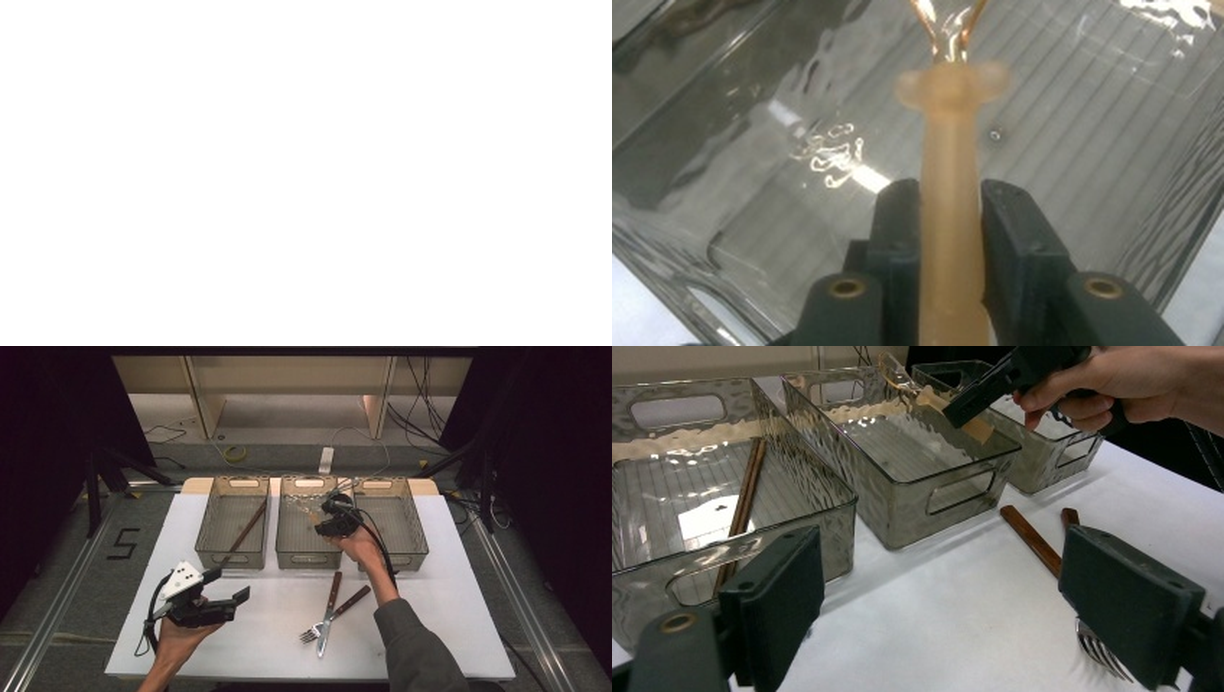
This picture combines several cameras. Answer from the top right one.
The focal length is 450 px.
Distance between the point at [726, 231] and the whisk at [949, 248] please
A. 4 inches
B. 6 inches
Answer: B
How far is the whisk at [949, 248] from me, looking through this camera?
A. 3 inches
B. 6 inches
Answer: A
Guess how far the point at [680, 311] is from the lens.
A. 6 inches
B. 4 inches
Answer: B
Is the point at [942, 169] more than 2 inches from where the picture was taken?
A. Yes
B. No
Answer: A
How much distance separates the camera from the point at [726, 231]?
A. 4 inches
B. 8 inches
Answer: B
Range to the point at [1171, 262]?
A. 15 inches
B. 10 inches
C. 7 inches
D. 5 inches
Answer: D
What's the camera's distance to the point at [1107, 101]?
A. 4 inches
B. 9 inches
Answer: B
